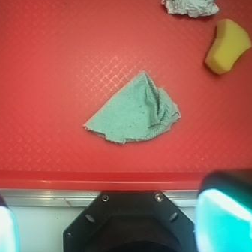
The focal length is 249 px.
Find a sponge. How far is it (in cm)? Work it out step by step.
Position in the image: (227, 46)
Edge pixels: (206, 65), (241, 26)
Size in pixels = sqrt((241 - 206)^2 + (65 - 26)^2) = 52 px
Physical size: about 6.1 cm
Distance = focal length * physical size / size in pixels = 249 * 6.1 / 52 = 29.2 cm
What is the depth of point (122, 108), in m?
0.292
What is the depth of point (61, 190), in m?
0.291
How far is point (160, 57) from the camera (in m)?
0.307
